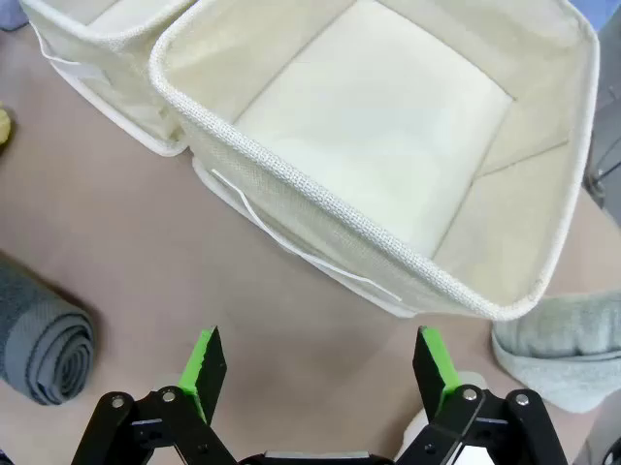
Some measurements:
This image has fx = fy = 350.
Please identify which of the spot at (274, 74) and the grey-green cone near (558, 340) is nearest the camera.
grey-green cone near (558, 340)
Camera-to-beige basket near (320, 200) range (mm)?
134
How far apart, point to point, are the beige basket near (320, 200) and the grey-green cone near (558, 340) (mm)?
193
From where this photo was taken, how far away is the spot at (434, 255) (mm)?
277
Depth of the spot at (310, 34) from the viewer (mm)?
283
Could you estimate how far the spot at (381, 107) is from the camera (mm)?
296
